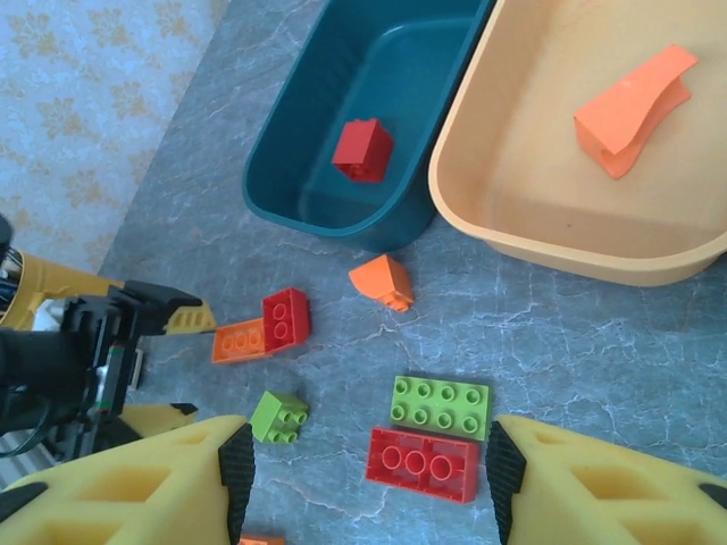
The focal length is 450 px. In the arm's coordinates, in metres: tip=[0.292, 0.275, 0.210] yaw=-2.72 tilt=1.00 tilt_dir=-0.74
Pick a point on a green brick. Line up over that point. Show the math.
Green brick: at (442, 404)
Going straight down, the gripper lands at: (554, 457)
Gap right in the picture ≈ -0.059 m
Gap up in the picture ≈ 0.031 m
Picture right, in the arm's axes = (cos(yaw), sin(yaw)) = (cos(-2.72), sin(-2.72)) = (-0.912, -0.409)
Picture up, in the arm's axes = (-sin(yaw), cos(yaw)) = (0.409, -0.912)
Move = gap right × picture right + gap up × picture up = -0.059 × (-0.912, -0.409) + 0.031 × (0.409, -0.912) = (0.066, -0.004) m
Target = tip + move = (0.292, 0.275) + (0.066, -0.004) = (0.358, 0.271) m
Length of the move = √(0.066² + (-0.004)²) = 0.066 m
Already lined up (within 0.02 m)? 0.066 ≥ 0.02, so no
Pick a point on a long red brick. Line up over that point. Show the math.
Long red brick: at (420, 463)
Going straight down, the gripper lands at: (554, 457)
Gap right in the picture ≈ -0.073 m
Gap up in the picture ≈ -0.002 m
Picture right, in the arm's axes = (cos(yaw), sin(yaw)) = (cos(-2.72), sin(-2.72)) = (-0.912, -0.409)
Picture up, in the arm's axes = (-sin(yaw), cos(yaw)) = (0.409, -0.912)
Move = gap right × picture right + gap up × picture up = -0.073 × (-0.912, -0.409) + (-0.002) × (0.409, -0.912) = (0.066, 0.032) m
Target = tip + move = (0.292, 0.275) + (0.066, 0.032) = (0.358, 0.307) m
Length of the move = √(0.066² + 0.032²) = 0.073 m
Already lined up (within 0.02 m)? 0.073 ≥ 0.02, so no
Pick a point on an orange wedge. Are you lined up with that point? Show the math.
Orange wedge: at (631, 108)
Going straight down, the gripper lands at: (554, 457)
Gap right in the picture ≈ 0.078 m
Gap up in the picture ≈ 0.179 m
Picture right, in the arm's axes = (cos(yaw), sin(yaw)) = (cos(-2.72), sin(-2.72)) = (-0.912, -0.409)
Picture up, in the arm's axes = (-sin(yaw), cos(yaw)) = (0.409, -0.912)
Move = gap right × picture right + gap up × picture up = 0.078 × (-0.912, -0.409) + 0.179 × (0.409, -0.912) = (0.002, -0.195) m
Target = tip + move = (0.292, 0.275) + (0.002, -0.195) = (0.294, 0.080) m
Length of the move = √(0.002² + (-0.195)²) = 0.195 m
Lined up (within 0.02 m)? 0.195 ≥ 0.02, so no
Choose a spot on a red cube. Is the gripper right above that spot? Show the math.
Red cube: at (364, 151)
Going straight down, the gripper lands at: (554, 457)
Gap right in the picture ≈ -0.098 m
Gap up in the picture ≈ 0.223 m
Picture right, in the arm's axes = (cos(yaw), sin(yaw)) = (cos(-2.72), sin(-2.72)) = (-0.912, -0.409)
Picture up, in the arm's axes = (-sin(yaw), cos(yaw)) = (0.409, -0.912)
Move = gap right × picture right + gap up × picture up = -0.098 × (-0.912, -0.409) + 0.223 × (0.409, -0.912) = (0.181, -0.163) m
Target = tip + move = (0.292, 0.275) + (0.181, -0.163) = (0.473, 0.112) m
Length of the move = √(0.181² + (-0.163)²) = 0.244 m
Lined up (within 0.02 m)? 0.244 ≥ 0.02, so no
